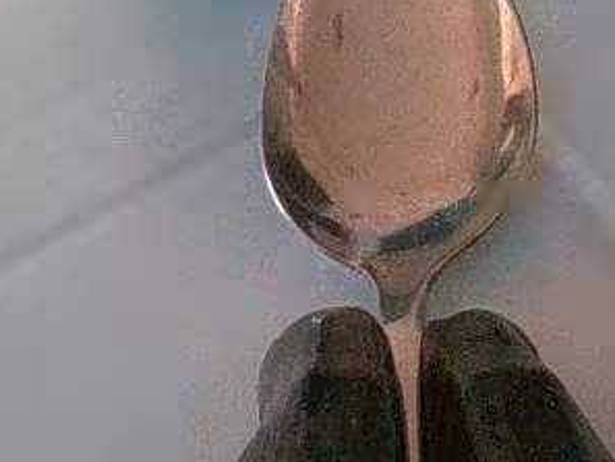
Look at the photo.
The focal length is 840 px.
<question>Do you see a metal spoon anywhere? Reply YES or NO.</question>
<answer>YES.</answer>
<question>What distance is the surface at (611, 313) from the camera at?</question>
<answer>~4.3 inches.</answer>
